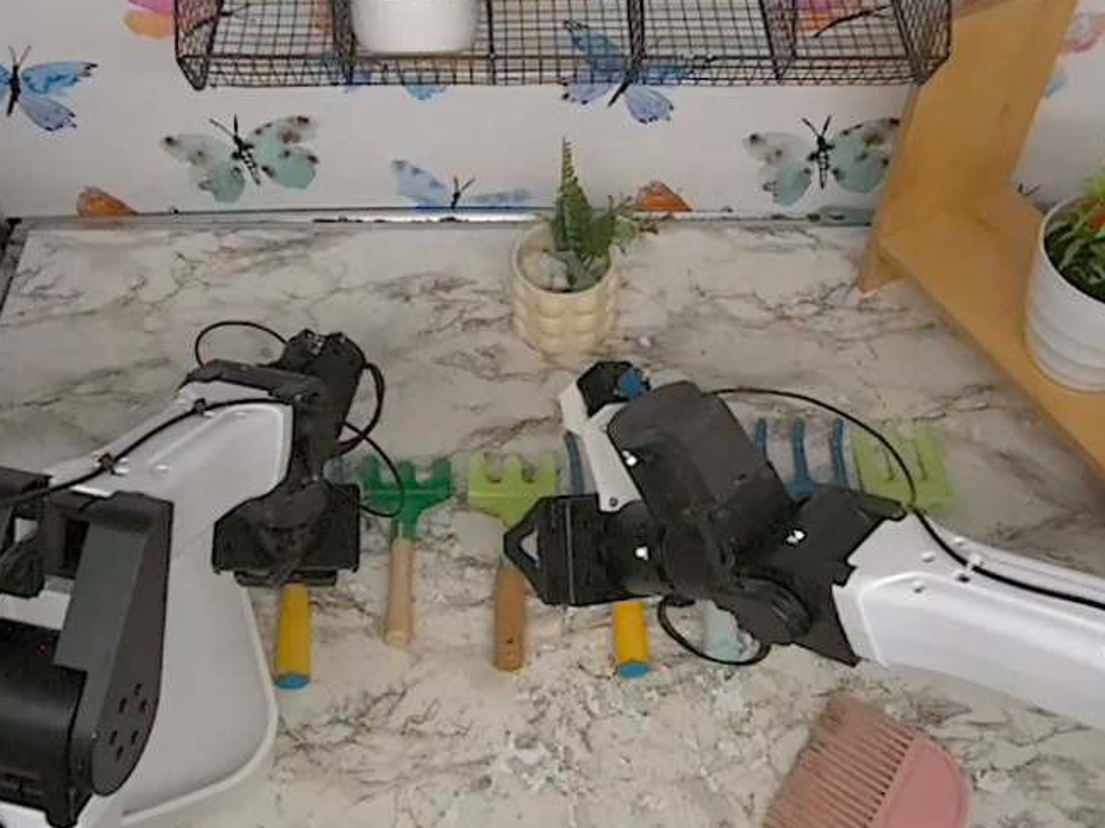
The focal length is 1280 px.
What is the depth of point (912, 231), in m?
1.121
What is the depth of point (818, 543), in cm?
63.8
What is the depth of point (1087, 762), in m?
0.904
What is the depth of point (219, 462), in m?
0.657
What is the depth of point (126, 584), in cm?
52.9
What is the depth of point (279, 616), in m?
0.968
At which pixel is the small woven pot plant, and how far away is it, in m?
(564, 274), 1.122 m
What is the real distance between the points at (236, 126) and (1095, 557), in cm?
83.0
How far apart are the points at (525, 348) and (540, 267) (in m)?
0.074
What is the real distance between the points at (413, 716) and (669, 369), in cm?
38.3
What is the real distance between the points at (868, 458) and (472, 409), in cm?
33.5
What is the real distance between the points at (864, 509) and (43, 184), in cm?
90.1
